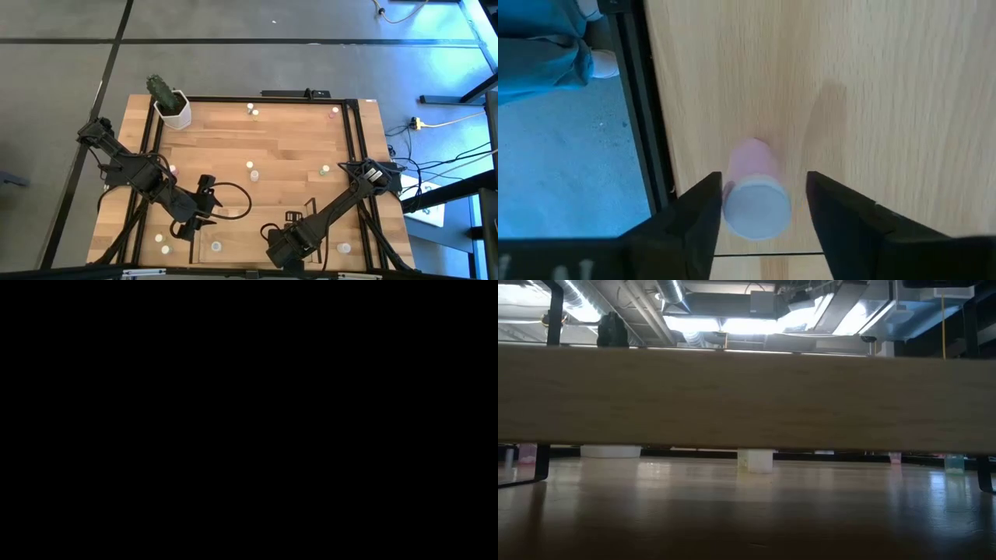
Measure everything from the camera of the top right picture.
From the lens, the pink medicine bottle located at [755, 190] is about 0.095 m away.
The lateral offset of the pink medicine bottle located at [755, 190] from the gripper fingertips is 0.007 m to the left.
